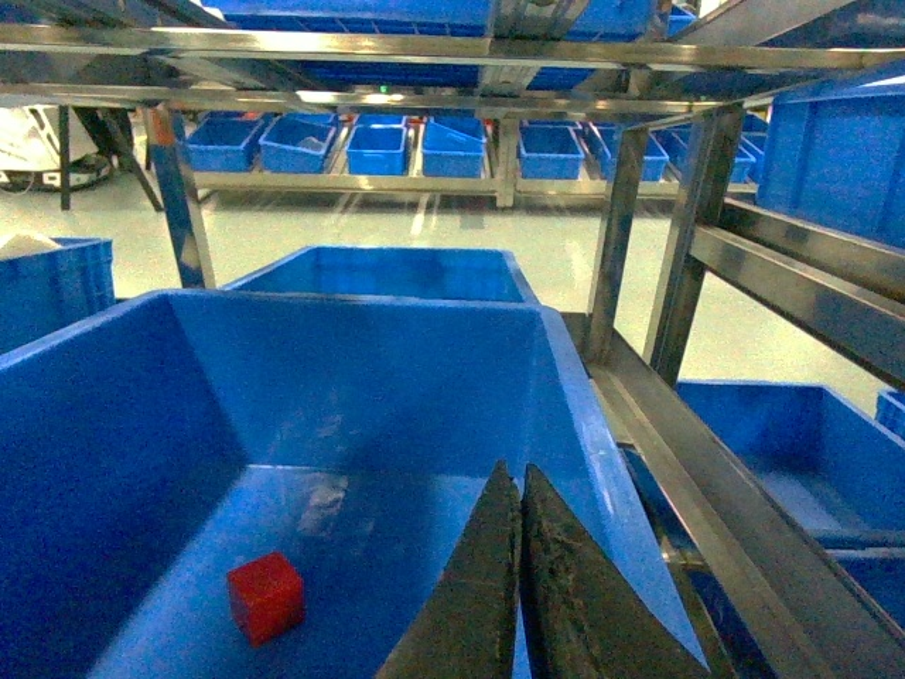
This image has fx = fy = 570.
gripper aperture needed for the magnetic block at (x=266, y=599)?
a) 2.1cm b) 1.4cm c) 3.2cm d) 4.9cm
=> d
